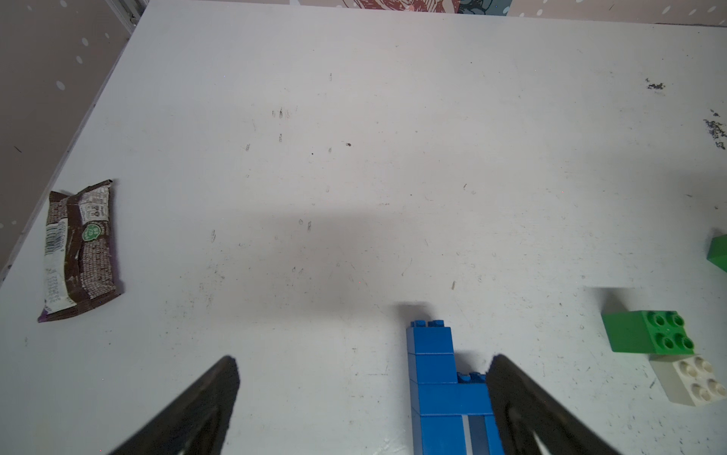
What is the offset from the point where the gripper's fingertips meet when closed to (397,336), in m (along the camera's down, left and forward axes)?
(0.049, -0.033, 0.141)

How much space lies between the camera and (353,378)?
22.2 centimetres

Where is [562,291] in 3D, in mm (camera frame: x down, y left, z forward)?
(66, -203, 258)

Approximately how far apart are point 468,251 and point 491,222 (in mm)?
45

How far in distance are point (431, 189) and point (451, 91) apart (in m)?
0.15

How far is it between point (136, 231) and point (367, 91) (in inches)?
12.21

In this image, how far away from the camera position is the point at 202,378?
0.08 metres

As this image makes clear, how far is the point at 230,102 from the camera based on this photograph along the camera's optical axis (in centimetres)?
33.3

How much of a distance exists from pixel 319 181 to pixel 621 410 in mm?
346

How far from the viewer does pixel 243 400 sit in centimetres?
21.4

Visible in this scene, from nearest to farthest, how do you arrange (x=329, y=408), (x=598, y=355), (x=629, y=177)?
(x=329, y=408)
(x=598, y=355)
(x=629, y=177)

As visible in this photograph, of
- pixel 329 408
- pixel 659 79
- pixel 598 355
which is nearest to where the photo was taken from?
pixel 329 408

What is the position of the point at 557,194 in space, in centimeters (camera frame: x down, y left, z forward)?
(-3.0, -23.0, 30.0)

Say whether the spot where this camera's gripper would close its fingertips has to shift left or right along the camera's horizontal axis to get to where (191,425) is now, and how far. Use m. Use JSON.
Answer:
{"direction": "left", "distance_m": 0.047}

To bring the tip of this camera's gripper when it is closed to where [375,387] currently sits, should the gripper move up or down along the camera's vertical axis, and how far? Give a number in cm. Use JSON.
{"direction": "down", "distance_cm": 8.3}

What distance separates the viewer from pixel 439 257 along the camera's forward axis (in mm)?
266

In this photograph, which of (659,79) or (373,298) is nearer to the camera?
(373,298)

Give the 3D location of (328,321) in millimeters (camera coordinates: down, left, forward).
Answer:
(87, 31, 239)

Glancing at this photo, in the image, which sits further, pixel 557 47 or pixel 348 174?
pixel 557 47

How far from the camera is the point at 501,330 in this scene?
0.24m

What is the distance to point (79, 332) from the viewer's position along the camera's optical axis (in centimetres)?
22.8

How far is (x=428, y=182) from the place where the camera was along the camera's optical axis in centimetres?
29.9

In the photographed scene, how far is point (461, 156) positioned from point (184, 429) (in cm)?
32.6

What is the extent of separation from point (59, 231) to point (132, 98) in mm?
181

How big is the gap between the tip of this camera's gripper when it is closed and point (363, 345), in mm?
147

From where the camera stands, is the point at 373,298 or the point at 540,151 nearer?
the point at 373,298

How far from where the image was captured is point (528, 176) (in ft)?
1.01
